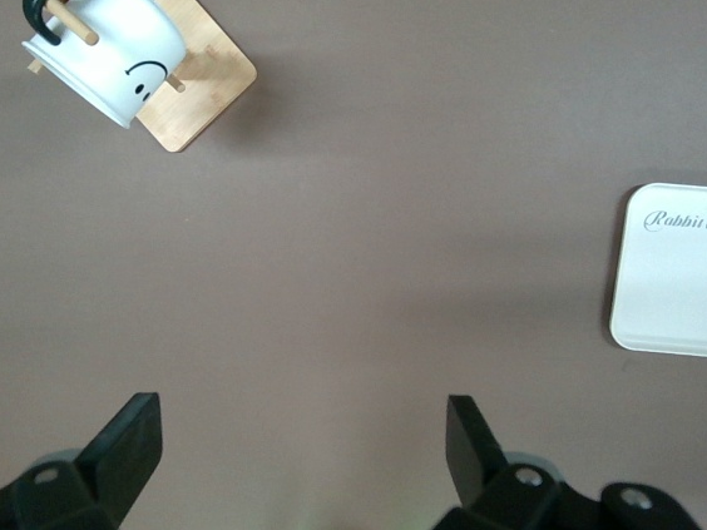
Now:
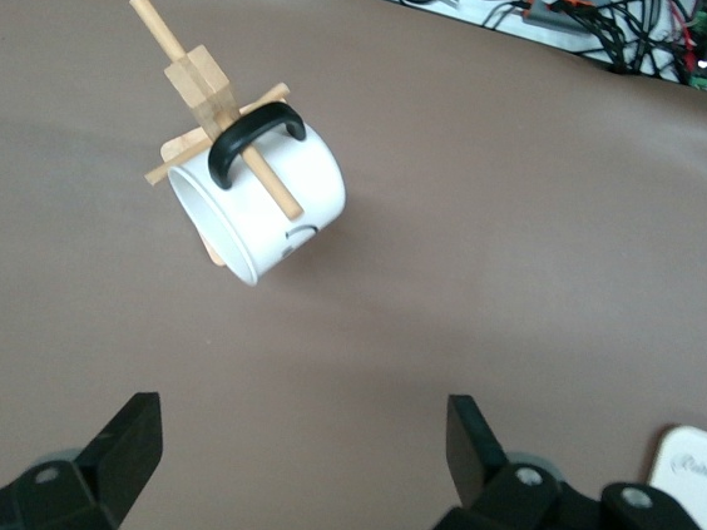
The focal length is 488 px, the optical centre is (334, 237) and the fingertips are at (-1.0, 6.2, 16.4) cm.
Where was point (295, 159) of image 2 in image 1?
[110, 5]
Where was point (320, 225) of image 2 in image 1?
[167, 61]
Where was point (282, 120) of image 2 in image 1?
out of view
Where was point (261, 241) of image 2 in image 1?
[106, 83]
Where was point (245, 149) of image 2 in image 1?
[46, 1]
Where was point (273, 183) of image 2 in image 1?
[74, 21]
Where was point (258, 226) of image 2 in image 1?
[96, 69]
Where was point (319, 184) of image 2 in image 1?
[140, 23]
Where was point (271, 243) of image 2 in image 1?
[116, 83]
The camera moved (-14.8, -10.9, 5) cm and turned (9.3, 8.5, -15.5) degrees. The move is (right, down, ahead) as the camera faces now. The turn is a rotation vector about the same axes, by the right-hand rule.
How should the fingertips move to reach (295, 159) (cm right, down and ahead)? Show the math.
Match in image 1: (110, 5)
Lens distortion: small
With the camera's turn undone = (110, 5) rotated by (-9.3, -8.5, 15.5) degrees = (99, 23)
Parallax in x = 99 - 295 = -196 px
Pixels from centre = 99 - 334 = -235 px
Depth = (focal length * move right - pixels from centre * move ahead) / parallax = (488 * (-14.8) - (-235) * 5) / (-196) = (-7222.4 - (-1175)) / (-196) = -6047.4 / (-196) = 30.9 cm
Right of the camera = (x - centre x) * depth / focal length = (295 - 334) * 30.9 / 488 = -2.5 cm
Down from the camera = (y - centre y) * depth / focal length = (159 - 237) * 30.9 / 488 = -4.9 cm
From the fingertips = (right, down, depth) - fingertips = (-2.5, -4.9, 30.9) - (-1.0, 6.2, 16.4) = (-1.5, -11.1, 14.5) cm
Would the fingertips close on that exact spot? no
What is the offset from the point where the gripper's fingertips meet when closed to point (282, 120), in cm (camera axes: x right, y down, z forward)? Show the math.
Match in image 1: out of view, so can't triangulate
Estimated depth ~ 27.4 cm
Right of the camera = (x - centre x) * depth / focal length = (282 - 334) * 27.4 / 488 = -2.9 cm
Down from the camera = (y - centre y) * depth / focal length = (120 - 237) * 27.4 / 488 = -6.6 cm
From the fingertips = (right, down, depth) - fingertips = (-2.9, -6.6, 27.4) - (-1.0, 6.2, 16.4) = (-1.9, -12.8, 11.0) cm
Would the fingertips close on that exact spot? no
